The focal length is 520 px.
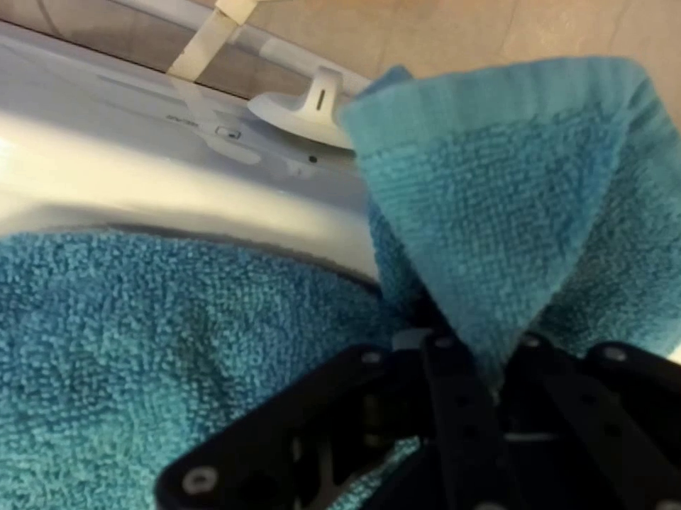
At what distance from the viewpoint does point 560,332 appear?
0.467 ft

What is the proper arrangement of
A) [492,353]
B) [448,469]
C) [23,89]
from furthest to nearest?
[23,89], [492,353], [448,469]

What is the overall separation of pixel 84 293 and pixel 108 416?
34 millimetres

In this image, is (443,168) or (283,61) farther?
(283,61)

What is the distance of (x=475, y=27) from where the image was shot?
1.055m

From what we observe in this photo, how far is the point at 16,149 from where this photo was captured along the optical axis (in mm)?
148

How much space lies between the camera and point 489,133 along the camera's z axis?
131 mm

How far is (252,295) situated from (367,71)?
99.7 cm

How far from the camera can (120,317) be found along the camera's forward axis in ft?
0.453

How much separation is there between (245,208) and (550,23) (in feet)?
3.678

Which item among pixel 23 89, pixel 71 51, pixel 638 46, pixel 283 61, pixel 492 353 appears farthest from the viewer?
pixel 638 46

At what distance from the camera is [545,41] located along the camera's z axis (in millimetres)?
1075

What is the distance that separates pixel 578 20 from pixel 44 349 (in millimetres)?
1210

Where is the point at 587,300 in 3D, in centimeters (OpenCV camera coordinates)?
(6.8, 1.3, 14.1)

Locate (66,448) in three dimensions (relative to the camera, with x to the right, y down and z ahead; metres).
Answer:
(-0.064, 0.046, 0.126)

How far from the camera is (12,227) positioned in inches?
6.10

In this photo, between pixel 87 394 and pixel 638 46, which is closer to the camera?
pixel 87 394

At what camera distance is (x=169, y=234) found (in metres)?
0.159

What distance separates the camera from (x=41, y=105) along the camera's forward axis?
6.18 inches

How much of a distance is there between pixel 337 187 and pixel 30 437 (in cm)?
10.9

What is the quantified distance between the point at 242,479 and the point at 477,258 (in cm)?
7.4

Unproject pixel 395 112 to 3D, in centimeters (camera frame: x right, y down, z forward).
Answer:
(1.4, -3.7, 13.4)
